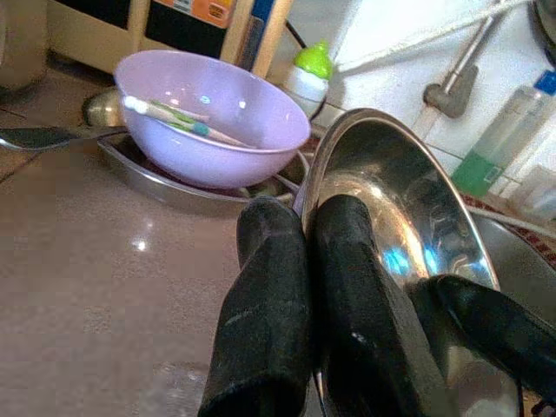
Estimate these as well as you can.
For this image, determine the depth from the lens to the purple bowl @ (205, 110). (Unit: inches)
11.8in

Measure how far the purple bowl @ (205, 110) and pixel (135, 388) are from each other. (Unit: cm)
22.2cm

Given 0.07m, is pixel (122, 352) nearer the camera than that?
No

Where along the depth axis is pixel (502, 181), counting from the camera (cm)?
62.0cm

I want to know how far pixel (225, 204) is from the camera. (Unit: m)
0.235m

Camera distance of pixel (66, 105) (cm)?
29.9cm

